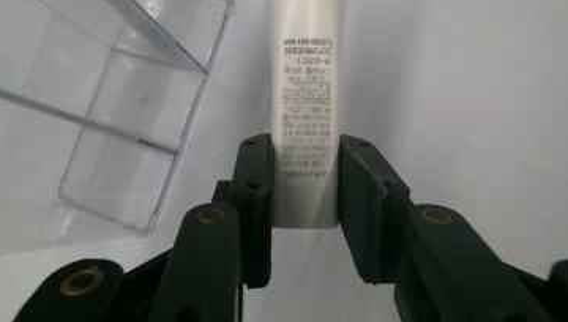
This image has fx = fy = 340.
[request] Need the farther of the point at (437, 243) and the point at (448, 193) from the camera.
[reply] Farther: the point at (448, 193)
[request] does the camera sit more than 0.088 m from the point at (535, 224)
Answer yes or no.
[reply] Yes.
[request] the depth at the point at (325, 277), in meters?
[reply] Maybe 0.143 m.
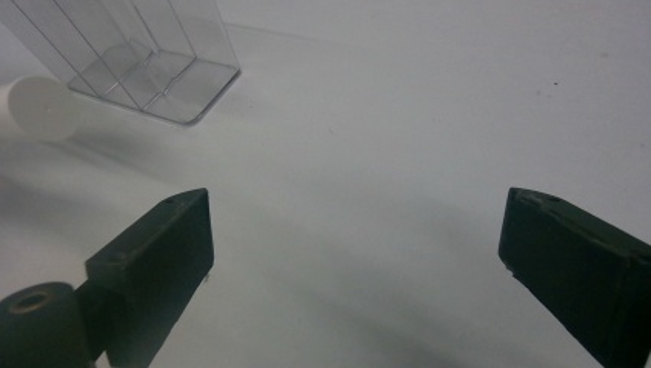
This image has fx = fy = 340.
[request] Need the farther of the point at (402, 244) and the point at (387, 77) from the camera.
[reply] Farther: the point at (387, 77)
[request] does the camera sit more than 0.1 m from the point at (527, 171)
Answer yes or no.
[reply] Yes.
[request] the depth at the point at (342, 93), in meters?
[reply] Maybe 0.205 m.
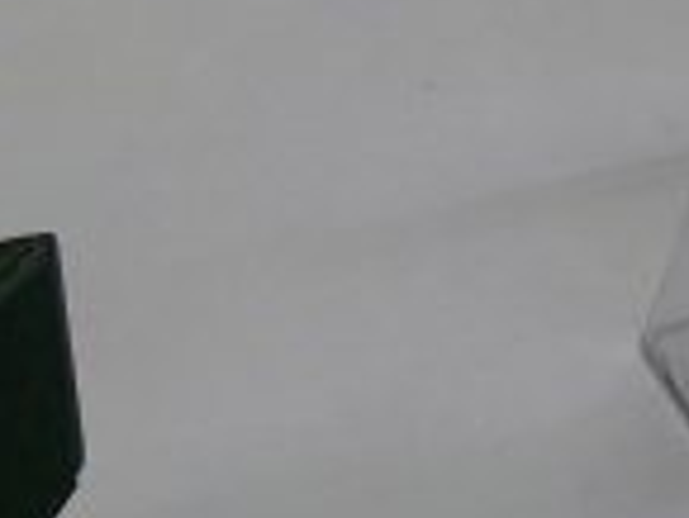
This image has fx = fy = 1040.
[request] Need the farther of the point at (249, 173) and the point at (605, 26) from the camera.
[reply] Farther: the point at (605, 26)
[request] does the camera sit more than 0.091 m from the point at (634, 297)
Answer yes or no.
[reply] Yes.
[request] the depth at the point at (92, 54), in meters?
[reply] Maybe 0.276 m.
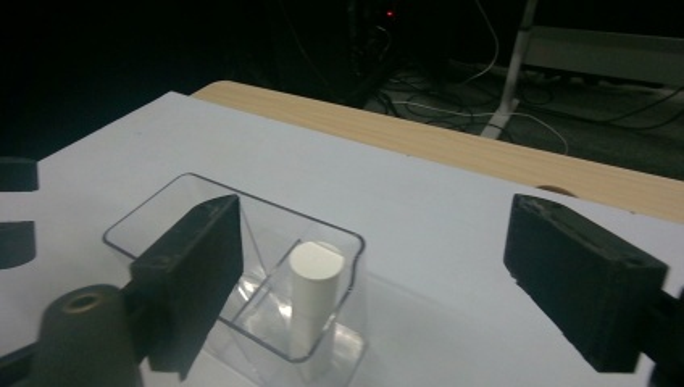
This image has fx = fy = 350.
[request] Need the farther of the point at (379, 236) and the point at (254, 120) from the camera.
[reply] Farther: the point at (254, 120)
[request] does the camera sit more than 0.1 m from the point at (381, 303)
Answer yes or no.
[reply] Yes.
[request] the depth at the point at (618, 162), in meters?
[reply] Maybe 1.276 m.
